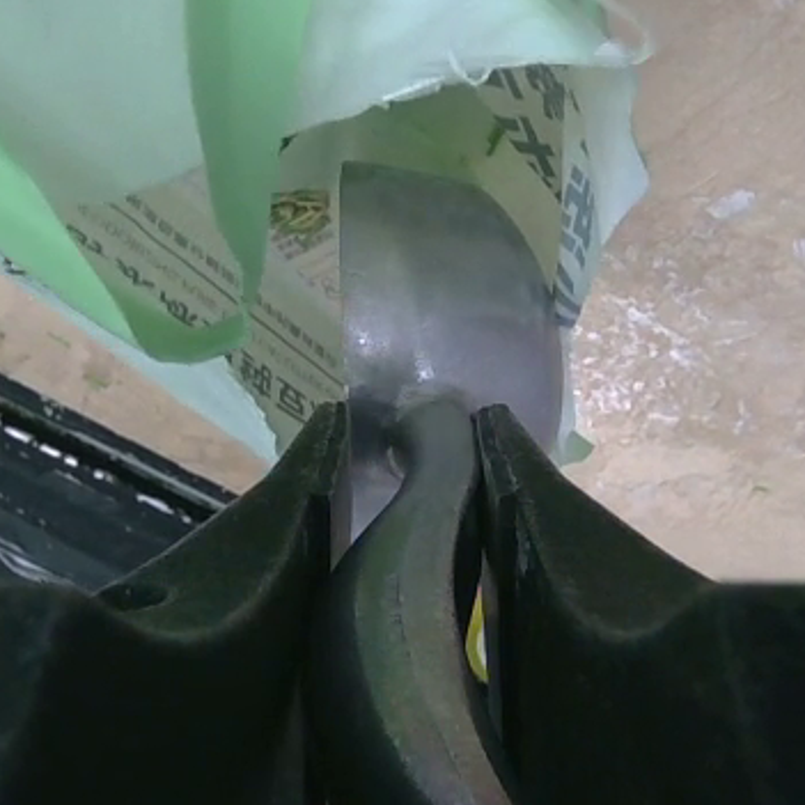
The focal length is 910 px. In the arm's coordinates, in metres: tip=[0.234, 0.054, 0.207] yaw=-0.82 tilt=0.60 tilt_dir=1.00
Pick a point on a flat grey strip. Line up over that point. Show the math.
Flat grey strip: pixel (432, 290)
Spot straight below the gripper: (512, 204)
Offset right in the picture: about 0.003 m
Offset up in the picture: about 0.022 m, after correcting for the viewing angle (in raw pixels, the point is below the landing spot)
Picture right, in the arm's axes = (cos(yaw), sin(yaw)) = (cos(-0.82), sin(-0.82)) = (0.682, -0.731)
Picture up, in the arm's axes = (-sin(yaw), cos(yaw)) = (0.731, 0.682)
Move = offset right * picture right + offset up * picture up = 0.003 * (0.682, -0.731) + 0.022 * (0.731, 0.682) = (0.018, 0.013) m
Goal = tip + move = (0.234, 0.054) + (0.018, 0.013) = (0.252, 0.067) m
Distance to move = sqrt(0.018^2 + 0.013^2) = 0.022 m
Already lined up (within 0.02 m)? 0.022 >= 0.02, so no
